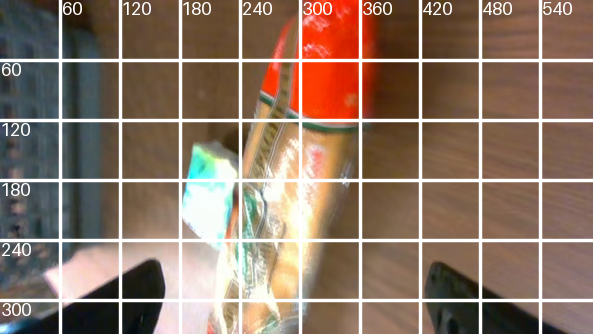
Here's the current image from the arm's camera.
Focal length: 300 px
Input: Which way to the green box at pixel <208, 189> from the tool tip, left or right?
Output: The green box at pixel <208, 189>? left.
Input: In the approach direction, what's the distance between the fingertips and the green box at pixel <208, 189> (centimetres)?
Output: That'd be 14 centimetres.
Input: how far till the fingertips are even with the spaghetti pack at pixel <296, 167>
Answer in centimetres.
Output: The spaghetti pack at pixel <296, 167> is 7 centimetres ahead.
